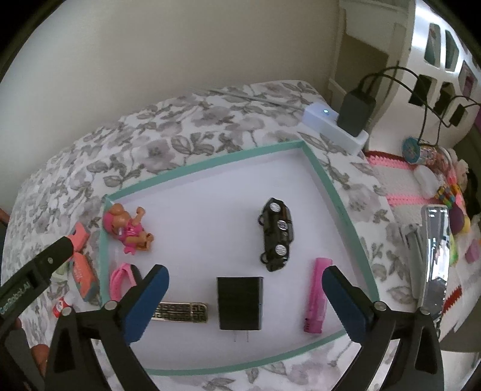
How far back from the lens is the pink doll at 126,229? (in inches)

Estimated at 7.4 in.

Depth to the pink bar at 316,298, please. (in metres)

The depth is 0.162 m.

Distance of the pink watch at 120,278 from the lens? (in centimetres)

18.1 cm from the camera.

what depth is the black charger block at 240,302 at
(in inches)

Estimated at 5.8 in.

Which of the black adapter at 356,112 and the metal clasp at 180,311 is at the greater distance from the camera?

That's the black adapter.

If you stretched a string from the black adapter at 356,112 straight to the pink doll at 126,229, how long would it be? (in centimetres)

About 34.0 cm.

